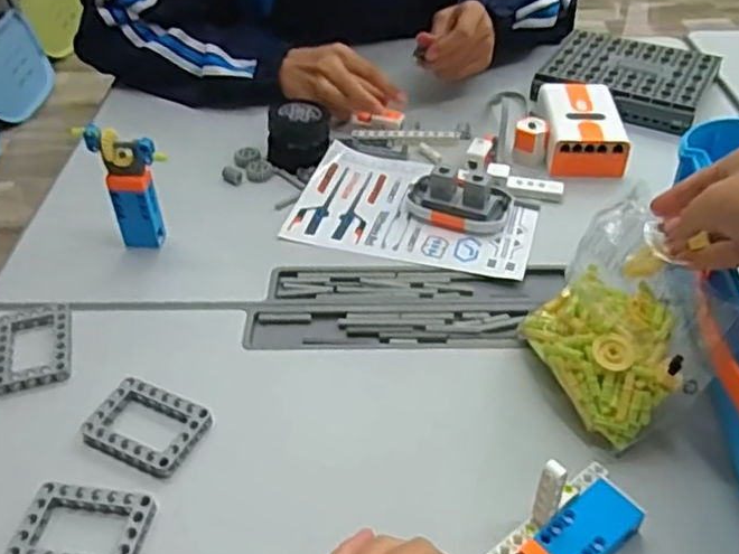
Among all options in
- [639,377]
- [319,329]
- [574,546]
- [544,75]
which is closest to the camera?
[574,546]

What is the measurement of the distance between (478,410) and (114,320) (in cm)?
27.4

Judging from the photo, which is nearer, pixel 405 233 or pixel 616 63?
pixel 405 233

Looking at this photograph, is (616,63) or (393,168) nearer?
(393,168)

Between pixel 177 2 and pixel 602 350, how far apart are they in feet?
1.924

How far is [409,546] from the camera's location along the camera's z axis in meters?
0.347

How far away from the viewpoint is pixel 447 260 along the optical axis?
58.7 cm

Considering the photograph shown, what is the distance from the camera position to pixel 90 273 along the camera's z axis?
1.913 ft

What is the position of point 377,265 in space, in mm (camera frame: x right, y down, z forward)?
(7, -9, 585)

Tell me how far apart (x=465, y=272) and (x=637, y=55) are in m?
0.381

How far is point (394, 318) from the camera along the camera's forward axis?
0.539 metres

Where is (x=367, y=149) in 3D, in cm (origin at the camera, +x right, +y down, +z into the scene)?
(-0.2, -12.4, 69.6)

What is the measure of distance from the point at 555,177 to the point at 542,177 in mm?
12

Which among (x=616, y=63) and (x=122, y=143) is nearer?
(x=122, y=143)

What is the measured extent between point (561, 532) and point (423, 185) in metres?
0.334

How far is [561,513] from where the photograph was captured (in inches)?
15.69

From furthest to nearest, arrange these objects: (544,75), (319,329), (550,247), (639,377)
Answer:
1. (544,75)
2. (550,247)
3. (319,329)
4. (639,377)

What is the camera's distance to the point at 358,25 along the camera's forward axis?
888 mm

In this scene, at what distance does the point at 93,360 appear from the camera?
0.509 meters

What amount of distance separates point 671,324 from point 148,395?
343 millimetres

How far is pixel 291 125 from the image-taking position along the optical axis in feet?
2.204

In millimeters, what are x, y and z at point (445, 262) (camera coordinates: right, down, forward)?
(62, -12, 585)

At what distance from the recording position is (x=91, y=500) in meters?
0.424
